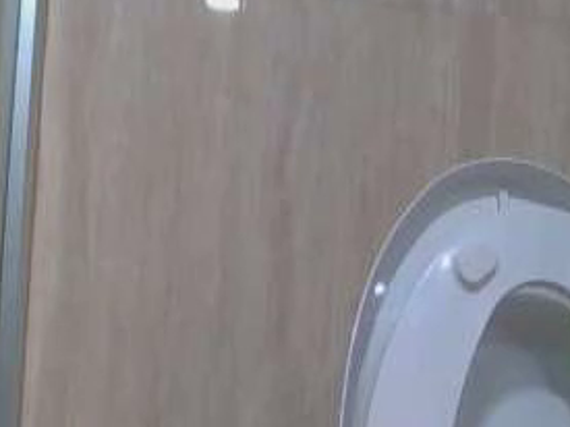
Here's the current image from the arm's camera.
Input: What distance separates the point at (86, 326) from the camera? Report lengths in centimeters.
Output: About 92.3 cm
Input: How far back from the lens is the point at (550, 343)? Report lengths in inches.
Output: About 27.4 in
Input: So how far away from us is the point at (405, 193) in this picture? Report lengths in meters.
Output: About 0.978 m
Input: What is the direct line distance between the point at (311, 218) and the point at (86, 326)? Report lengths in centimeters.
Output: About 33.9 cm
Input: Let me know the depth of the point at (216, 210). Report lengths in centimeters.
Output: About 95.0 cm
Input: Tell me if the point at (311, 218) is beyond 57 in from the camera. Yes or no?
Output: No
